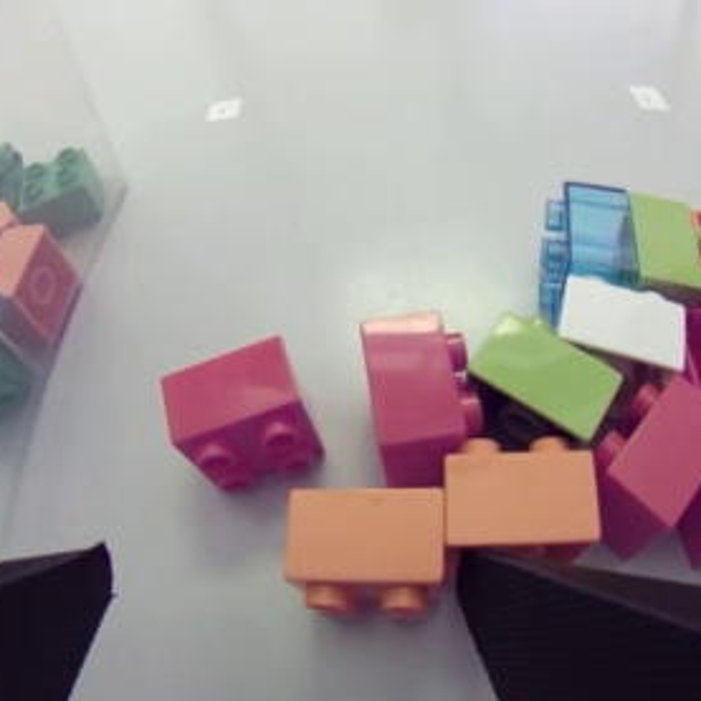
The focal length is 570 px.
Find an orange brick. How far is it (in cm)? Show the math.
Location: (365, 547)
Endpoints: (284, 550), (444, 550)
Size in the image = 444 - 284 = 160 px
True size ~ 3.1 cm
Distance = focal length * true size / size in the image = 570 * 3.1 / 160 = 11.0 cm
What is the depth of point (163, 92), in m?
0.264
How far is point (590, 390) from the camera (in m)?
0.110
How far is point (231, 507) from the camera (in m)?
0.153
